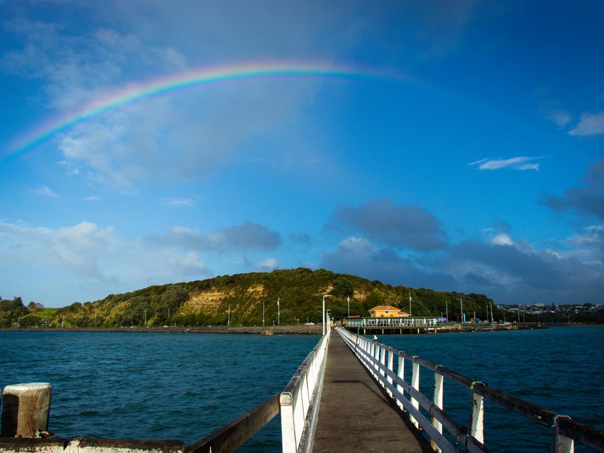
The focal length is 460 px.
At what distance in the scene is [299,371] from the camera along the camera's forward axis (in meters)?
5.85

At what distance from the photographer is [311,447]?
6.15 m

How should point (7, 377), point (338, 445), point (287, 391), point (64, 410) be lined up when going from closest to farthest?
point (287, 391) → point (338, 445) → point (64, 410) → point (7, 377)

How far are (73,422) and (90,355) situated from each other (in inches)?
1885

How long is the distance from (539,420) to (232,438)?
2303 mm

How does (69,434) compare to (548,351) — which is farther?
(548,351)

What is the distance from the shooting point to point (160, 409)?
22.5m

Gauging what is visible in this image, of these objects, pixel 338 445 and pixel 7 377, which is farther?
pixel 7 377

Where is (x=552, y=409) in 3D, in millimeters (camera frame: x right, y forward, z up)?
(12185, 22279, -8924)

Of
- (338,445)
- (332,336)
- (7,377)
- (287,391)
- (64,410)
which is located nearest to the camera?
(287,391)

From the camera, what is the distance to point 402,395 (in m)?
9.83

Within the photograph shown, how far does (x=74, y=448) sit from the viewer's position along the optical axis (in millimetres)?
3188

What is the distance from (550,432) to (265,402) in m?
17.7

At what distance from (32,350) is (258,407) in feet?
285

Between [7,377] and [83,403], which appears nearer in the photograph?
[83,403]

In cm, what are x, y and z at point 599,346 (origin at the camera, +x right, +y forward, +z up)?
(5089, 7820, -2057)

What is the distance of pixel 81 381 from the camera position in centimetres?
3450

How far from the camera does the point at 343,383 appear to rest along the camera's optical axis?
49.1 feet

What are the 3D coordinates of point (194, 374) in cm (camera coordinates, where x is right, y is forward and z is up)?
(-888, 3770, -1221)

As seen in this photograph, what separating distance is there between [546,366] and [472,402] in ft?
148

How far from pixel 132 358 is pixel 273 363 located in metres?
22.3

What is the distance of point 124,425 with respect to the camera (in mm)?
18905

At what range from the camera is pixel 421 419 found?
759cm
